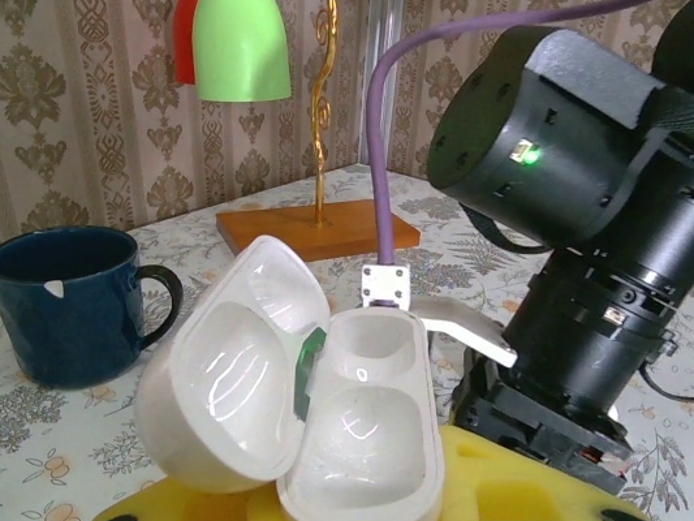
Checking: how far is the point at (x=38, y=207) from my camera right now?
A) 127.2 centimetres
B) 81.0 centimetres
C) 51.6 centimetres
C) 51.6 centimetres
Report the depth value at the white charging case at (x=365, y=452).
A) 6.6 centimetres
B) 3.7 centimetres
A) 6.6 centimetres
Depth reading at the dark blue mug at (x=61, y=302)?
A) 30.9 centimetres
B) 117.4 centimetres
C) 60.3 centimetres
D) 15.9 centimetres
A) 30.9 centimetres
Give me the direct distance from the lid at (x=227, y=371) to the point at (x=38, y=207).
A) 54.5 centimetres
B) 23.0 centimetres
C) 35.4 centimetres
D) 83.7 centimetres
A) 54.5 centimetres
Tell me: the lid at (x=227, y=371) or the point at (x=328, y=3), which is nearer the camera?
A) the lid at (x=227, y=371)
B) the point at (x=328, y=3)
A) the lid at (x=227, y=371)
